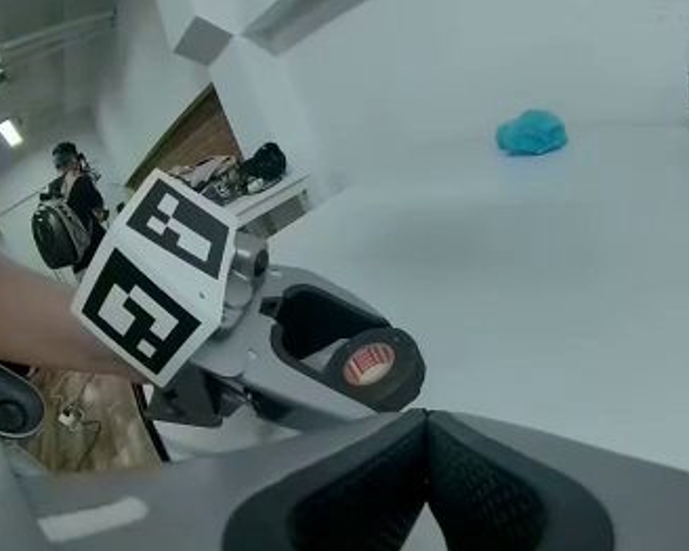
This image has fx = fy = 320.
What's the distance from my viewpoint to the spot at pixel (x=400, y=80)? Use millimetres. 1028 millimetres
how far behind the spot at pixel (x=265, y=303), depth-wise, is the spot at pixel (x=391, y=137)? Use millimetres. 982 millimetres
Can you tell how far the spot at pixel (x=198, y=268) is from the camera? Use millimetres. 160 millimetres
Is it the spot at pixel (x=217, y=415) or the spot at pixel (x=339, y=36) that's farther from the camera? the spot at pixel (x=339, y=36)
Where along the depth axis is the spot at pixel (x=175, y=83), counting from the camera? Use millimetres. 2123 millimetres
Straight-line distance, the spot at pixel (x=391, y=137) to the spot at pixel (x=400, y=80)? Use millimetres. 233 millimetres
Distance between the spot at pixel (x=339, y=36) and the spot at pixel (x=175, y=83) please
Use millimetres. 1685 millimetres
